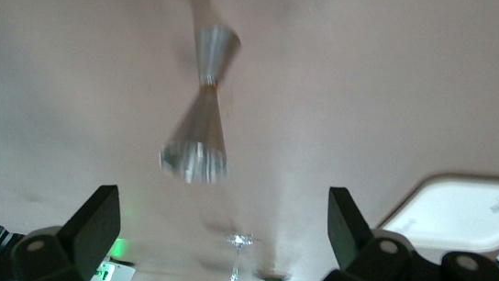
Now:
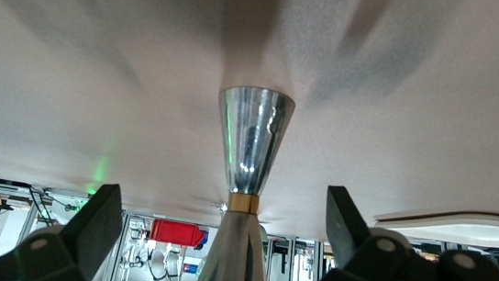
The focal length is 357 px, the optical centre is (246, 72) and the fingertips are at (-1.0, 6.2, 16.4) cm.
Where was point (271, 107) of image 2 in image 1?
[220, 52]
